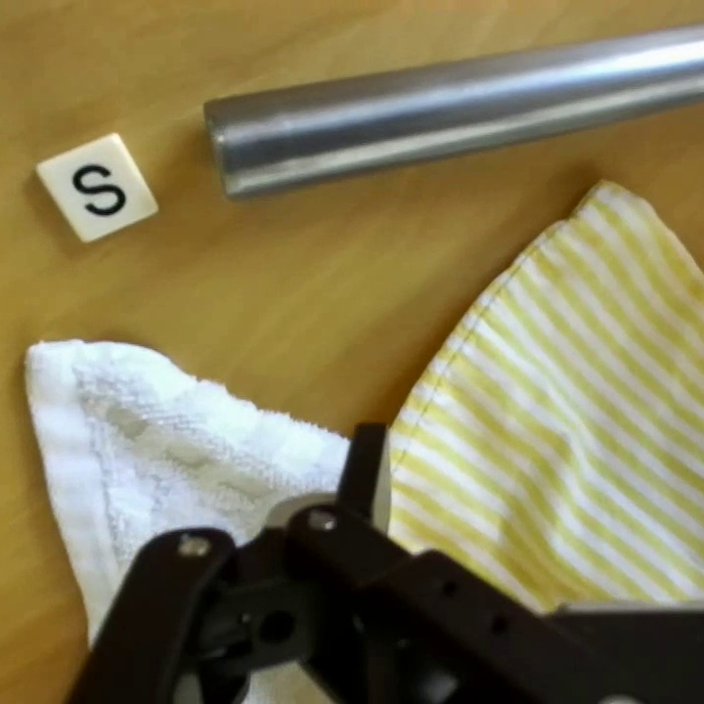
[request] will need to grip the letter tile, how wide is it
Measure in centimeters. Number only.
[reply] 1.9
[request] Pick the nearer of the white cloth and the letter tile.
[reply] letter tile
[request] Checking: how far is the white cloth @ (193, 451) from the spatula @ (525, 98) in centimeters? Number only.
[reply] 11.8
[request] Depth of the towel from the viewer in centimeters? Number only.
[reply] 22.2
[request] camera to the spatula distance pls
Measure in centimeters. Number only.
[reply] 16.2
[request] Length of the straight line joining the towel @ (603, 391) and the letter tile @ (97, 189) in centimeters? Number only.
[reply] 14.8
